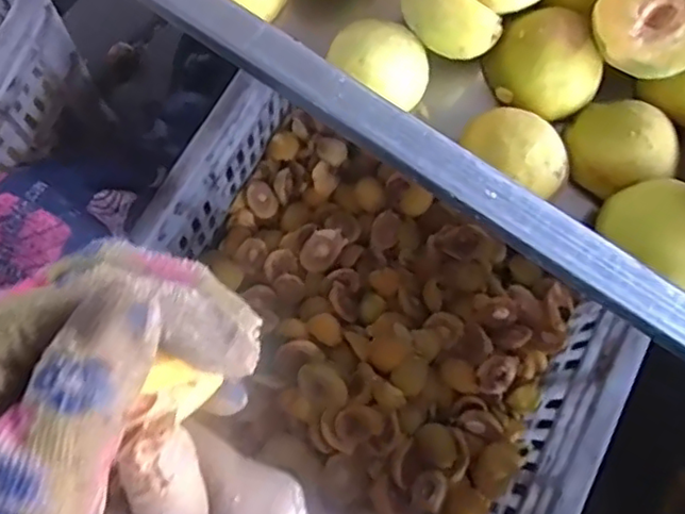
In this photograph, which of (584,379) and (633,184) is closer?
(633,184)

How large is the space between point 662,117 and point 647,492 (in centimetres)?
69.1

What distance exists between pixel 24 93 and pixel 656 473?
860 millimetres

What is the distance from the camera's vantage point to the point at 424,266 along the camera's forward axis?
1.934 ft

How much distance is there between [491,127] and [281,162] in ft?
1.015

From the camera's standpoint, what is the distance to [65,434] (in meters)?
0.160

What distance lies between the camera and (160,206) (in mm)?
476

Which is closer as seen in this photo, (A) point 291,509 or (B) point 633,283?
(A) point 291,509

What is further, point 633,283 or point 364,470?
point 364,470

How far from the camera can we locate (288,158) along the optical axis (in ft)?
2.048

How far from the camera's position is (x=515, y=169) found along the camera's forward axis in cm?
33.6

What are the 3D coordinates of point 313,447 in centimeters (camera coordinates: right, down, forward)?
(-2.4, 15.1, 53.0)

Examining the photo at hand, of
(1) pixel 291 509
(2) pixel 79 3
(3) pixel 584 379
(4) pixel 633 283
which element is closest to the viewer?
(1) pixel 291 509

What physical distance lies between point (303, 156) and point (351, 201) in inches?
2.52

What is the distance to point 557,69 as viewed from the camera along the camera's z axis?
35.0 cm

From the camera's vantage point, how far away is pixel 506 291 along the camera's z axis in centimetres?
59.1

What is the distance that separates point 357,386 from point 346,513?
9.5cm

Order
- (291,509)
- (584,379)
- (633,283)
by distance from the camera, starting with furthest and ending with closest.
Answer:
(584,379) > (633,283) > (291,509)

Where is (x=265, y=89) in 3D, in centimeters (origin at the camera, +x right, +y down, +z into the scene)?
(-6.3, -13.6, 53.6)

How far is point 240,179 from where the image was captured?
59.0cm

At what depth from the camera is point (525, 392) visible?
54.8 cm

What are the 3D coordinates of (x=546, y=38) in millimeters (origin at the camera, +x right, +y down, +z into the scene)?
(106, -114, 350)

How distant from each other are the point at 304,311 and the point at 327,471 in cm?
13.8
